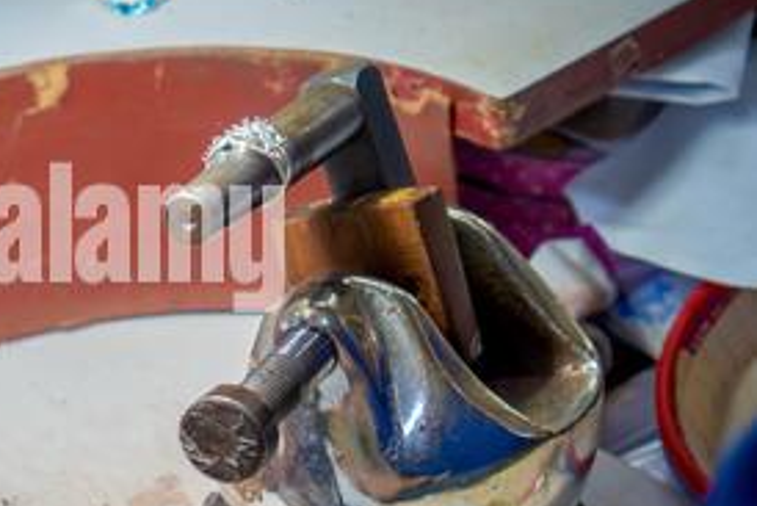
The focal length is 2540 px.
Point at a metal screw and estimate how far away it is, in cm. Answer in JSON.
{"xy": [252, 407], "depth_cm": 89.0}
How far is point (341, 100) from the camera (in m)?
0.92
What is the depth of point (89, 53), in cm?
120.0
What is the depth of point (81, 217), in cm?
123.1
